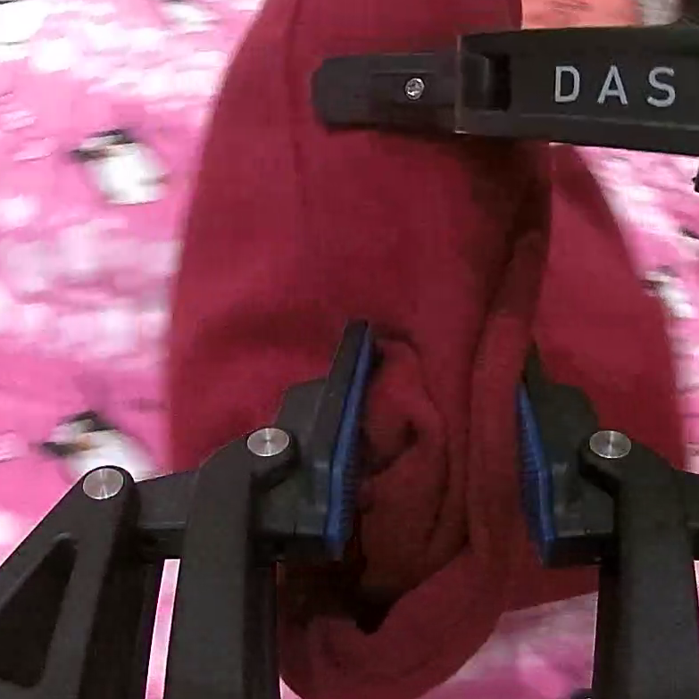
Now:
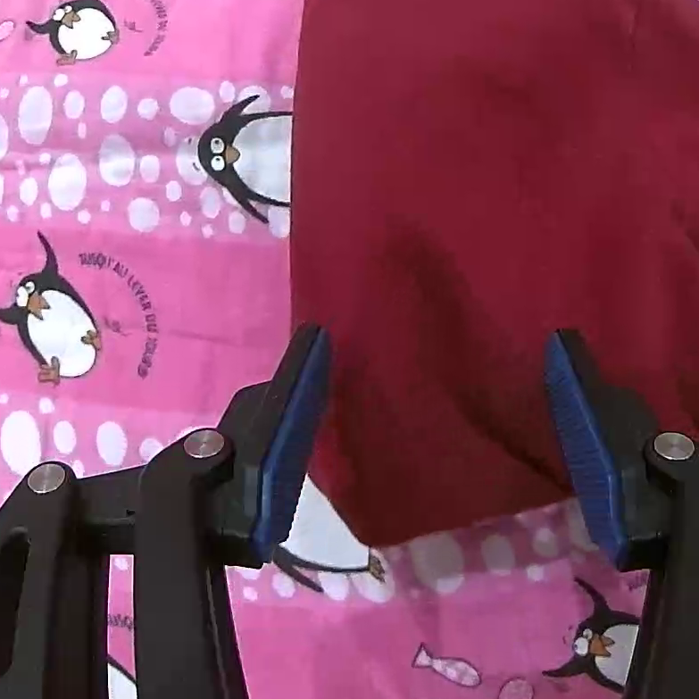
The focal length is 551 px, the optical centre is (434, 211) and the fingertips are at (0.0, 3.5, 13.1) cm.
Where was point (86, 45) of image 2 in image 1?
[124, 187]
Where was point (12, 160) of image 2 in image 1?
[51, 294]
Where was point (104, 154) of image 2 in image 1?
[144, 306]
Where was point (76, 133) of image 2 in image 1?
[116, 281]
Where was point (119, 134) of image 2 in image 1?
[155, 288]
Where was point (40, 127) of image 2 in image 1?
[80, 267]
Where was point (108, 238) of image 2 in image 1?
[150, 386]
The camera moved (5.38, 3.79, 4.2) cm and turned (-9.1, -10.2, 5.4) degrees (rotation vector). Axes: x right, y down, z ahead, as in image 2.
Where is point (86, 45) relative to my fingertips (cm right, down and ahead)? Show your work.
Same point in image 1: (124, 187)
Lens distortion: too large to triangulate
Depth ≈ 20.4 cm
Right of the camera ≈ -15.7 cm
Down from the camera ≈ -7.5 cm
From the fingertips = (right, down, depth) − fingertips = (-15.7, -7.5, 20.4) − (0.0, 3.5, 13.1) = (-15.7, -11.0, 7.3) cm
Between the fingers? no
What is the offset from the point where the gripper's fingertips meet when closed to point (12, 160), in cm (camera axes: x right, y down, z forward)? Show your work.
Same point in image 1: (51, 294)
Lens distortion: too large to triangulate
Depth ≈ 18.3 cm
Right of the camera ≈ -18.0 cm
Down from the camera ≈ -2.2 cm
From the fingertips = (right, down, depth) − fingertips = (-18.0, -2.2, 18.3) − (0.0, 3.5, 13.1) = (-18.0, -5.7, 5.2) cm
Between the fingers? no
